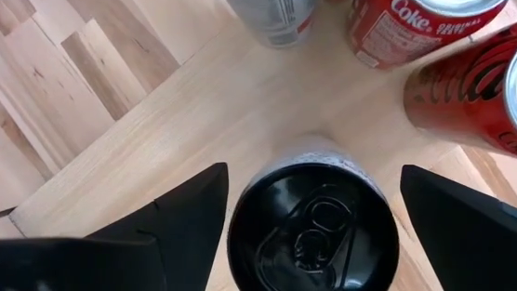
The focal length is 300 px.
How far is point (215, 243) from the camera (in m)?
0.092
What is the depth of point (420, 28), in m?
0.135
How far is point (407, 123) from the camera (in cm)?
24.6
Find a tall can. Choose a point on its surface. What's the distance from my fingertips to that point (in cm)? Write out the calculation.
Where the fingertips would meet: pixel (323, 175), depth ≈ 10.9 cm
Tall can: pixel (496, 97), depth ≈ 12.7 cm
Forward = object depth − fingertip depth = 12.7 − 10.9 = 1.8 cm
Right of the fingertips ≈ 7.5 cm
Down from the fingertips ≈ -3.0 cm
Total distance = √(forward² + right² + down²) = √(1.8² + 7.5² + (-3.0)²) = 8.3 cm
